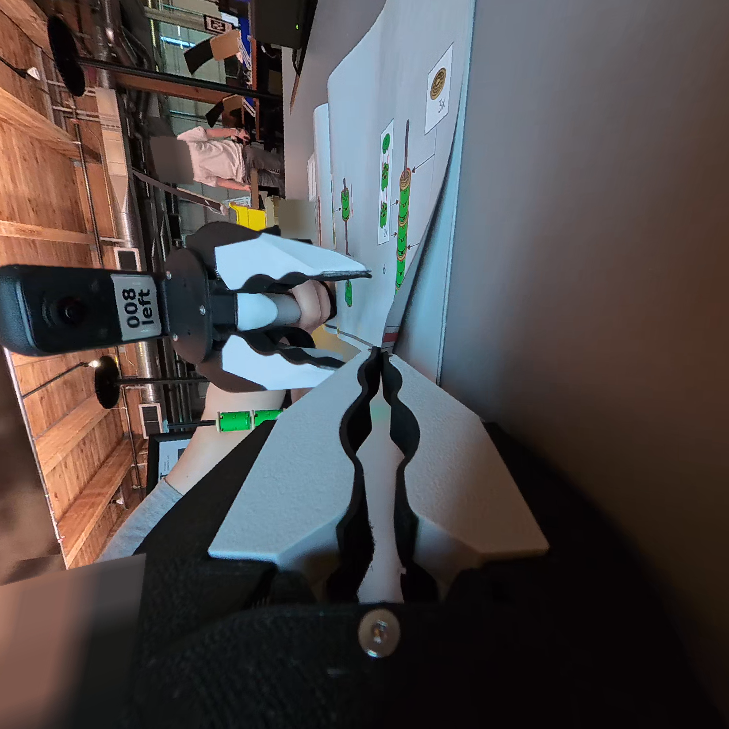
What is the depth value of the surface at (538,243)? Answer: It's 3.5 inches away.
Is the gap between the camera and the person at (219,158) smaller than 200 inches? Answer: yep
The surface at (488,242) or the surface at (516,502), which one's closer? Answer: The surface at (516,502).
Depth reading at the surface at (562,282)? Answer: 3.2 inches or so.
